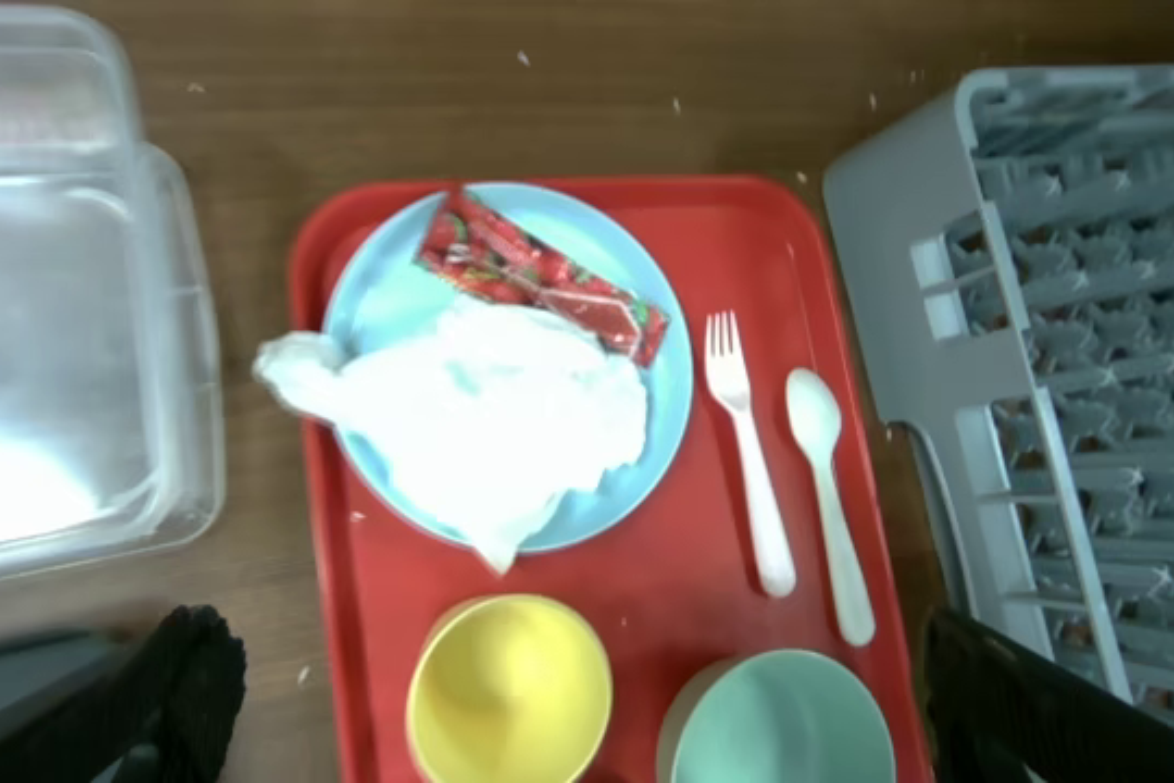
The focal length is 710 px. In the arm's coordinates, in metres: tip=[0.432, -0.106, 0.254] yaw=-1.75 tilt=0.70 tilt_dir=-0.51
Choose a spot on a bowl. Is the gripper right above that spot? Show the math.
Bowl: at (511, 681)
Where the gripper would land: (431, 565)
Error right in the picture ≈ 0.030 m
Error up in the picture ≈ -0.044 m
Picture right, in the arm's axes = (cos(yaw), sin(yaw)) = (cos(-1.75), sin(-1.75)) = (-0.178, -0.984)
Picture up, in the arm's axes = (-sin(yaw), cos(yaw)) = (0.984, -0.178)
Move = error right × picture right + error up × picture up = 0.030 × (-0.178, -0.984) + (-0.044) × (0.984, -0.178) = (-0.049, -0.022) m
Goal = tip + move = (0.432, -0.106) + (-0.049, -0.022) = (0.383, -0.128) m
Distance to move = √((-0.049)² + (-0.022)²) = 0.054 m
Lined up (within 0.02 m)? 0.054 ≥ 0.02, so no
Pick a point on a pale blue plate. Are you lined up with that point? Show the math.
Pale blue plate: at (390, 296)
Where the gripper would land: (431, 565)
Error right in the picture ≈ -0.027 m
Error up in the picture ≈ 0.130 m
Picture right, in the arm's axes = (cos(yaw), sin(yaw)) = (cos(-1.75), sin(-1.75)) = (-0.178, -0.984)
Picture up, in the arm's axes = (-sin(yaw), cos(yaw)) = (0.984, -0.178)
Move = error right × picture right + error up × picture up = -0.027 × (-0.178, -0.984) + 0.130 × (0.984, -0.178) = (0.133, 0.003) m
Goal = tip + move = (0.432, -0.106) + (0.133, 0.003) = (0.565, -0.103) m
Distance to move = √(0.133² + 0.003²) = 0.133 m
Lined up (within 0.02 m)? 0.133 ≥ 0.02, so no
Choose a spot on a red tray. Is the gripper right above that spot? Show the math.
Red tray: at (655, 579)
Where the gripper would land: (431, 565)
Error right in the picture ≈ 0.116 m
Error up in the picture ≈ -0.007 m
Picture right, in the arm's axes = (cos(yaw), sin(yaw)) = (cos(-1.75), sin(-1.75)) = (-0.178, -0.984)
Picture up, in the arm's axes = (-sin(yaw), cos(yaw)) = (0.984, -0.178)
Move = error right × picture right + error up × picture up = 0.116 × (-0.178, -0.984) + (-0.007) × (0.984, -0.178) = (-0.028, -0.113) m
Goal = tip + move = (0.432, -0.106) + (-0.028, -0.113) = (0.404, -0.219) m
Distance to move = √((-0.028)² + (-0.113)²) = 0.116 m
Lined up (within 0.02 m)? 0.116 ≥ 0.02, so no
